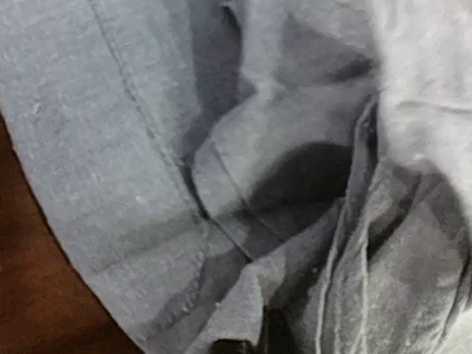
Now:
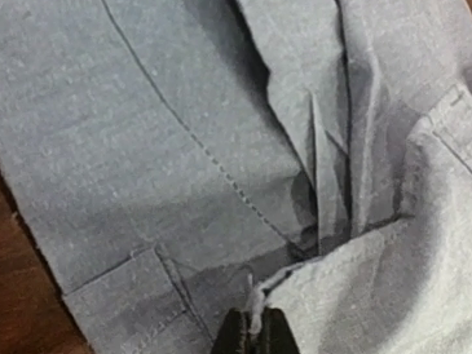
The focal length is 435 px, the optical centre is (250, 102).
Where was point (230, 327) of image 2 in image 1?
on the gripper
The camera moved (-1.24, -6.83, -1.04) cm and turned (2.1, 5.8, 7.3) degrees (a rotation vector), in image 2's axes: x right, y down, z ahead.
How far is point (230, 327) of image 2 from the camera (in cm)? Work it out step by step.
Same point in image 1: it moves with the camera, so can't triangulate
Depth: about 8.2 cm
